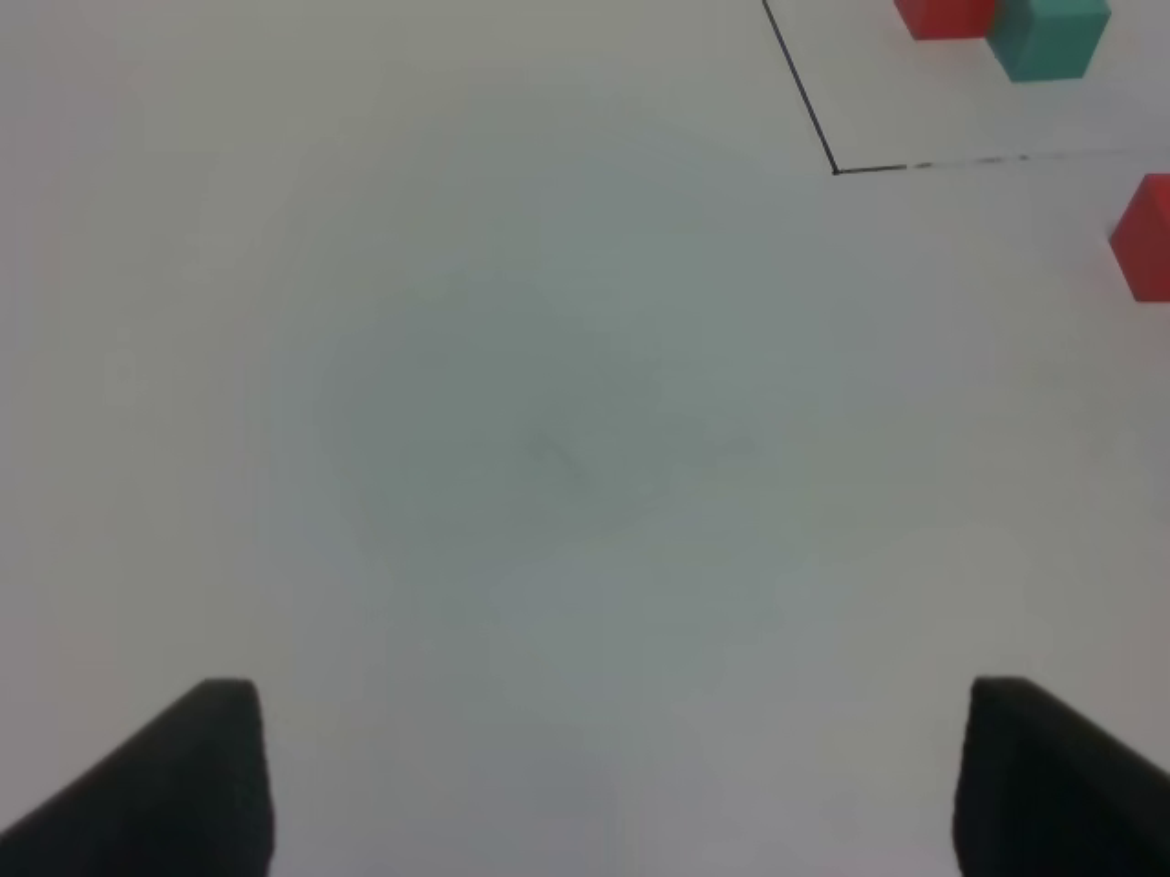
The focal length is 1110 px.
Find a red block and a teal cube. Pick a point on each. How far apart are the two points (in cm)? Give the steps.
Red block: at (1139, 242), depth ≈ 47.5 cm
Teal cube: at (1042, 41), depth ≈ 54.7 cm
Difference across the image ≈ 11.2 cm
Depth difference = 54.7 - 47.5 = 7.2 cm
Straight-line distance = √(difference across the image² + depth difference²) = √(11.2² + 7.2²) = 13.3 cm
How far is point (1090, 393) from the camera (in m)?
0.444
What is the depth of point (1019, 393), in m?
0.443
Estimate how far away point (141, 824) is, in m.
0.091
